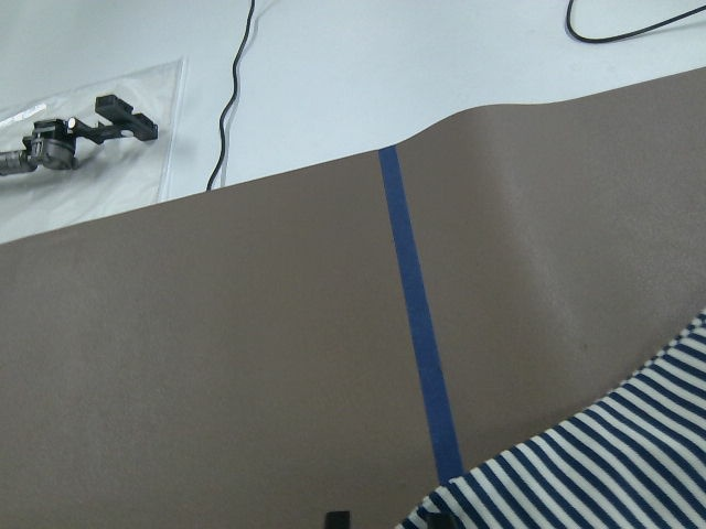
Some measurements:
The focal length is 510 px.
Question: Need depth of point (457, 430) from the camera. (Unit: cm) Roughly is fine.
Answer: Approximately 20 centimetres.

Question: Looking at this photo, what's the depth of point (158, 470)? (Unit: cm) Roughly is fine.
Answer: 23 centimetres, roughly.

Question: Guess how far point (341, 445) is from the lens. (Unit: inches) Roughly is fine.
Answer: That's 8 inches.

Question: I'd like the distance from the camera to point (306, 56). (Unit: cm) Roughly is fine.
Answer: 52 centimetres or so.

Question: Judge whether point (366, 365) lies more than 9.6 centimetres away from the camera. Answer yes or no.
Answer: yes

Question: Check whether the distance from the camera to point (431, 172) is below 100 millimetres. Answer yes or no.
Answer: no

